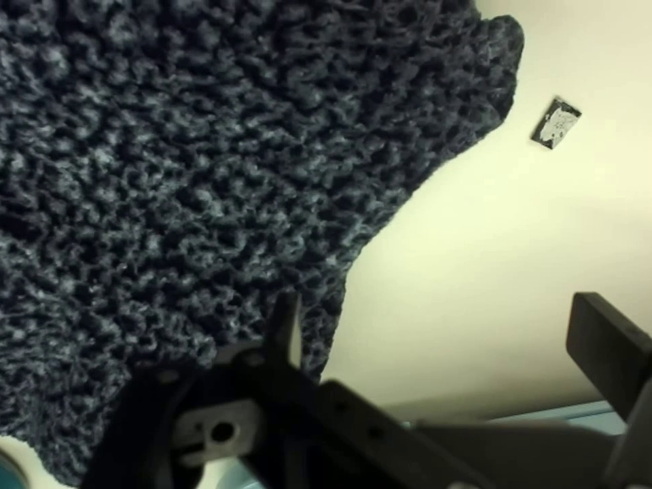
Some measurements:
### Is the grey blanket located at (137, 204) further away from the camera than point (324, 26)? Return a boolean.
true

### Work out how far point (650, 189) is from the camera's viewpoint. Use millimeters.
around 311 millimeters

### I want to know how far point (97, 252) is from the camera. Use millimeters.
around 246 millimeters

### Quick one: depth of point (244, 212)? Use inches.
around 9.3 inches

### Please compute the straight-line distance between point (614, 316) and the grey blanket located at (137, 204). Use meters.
around 0.206 meters

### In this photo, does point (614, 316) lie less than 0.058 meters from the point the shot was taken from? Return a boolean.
false

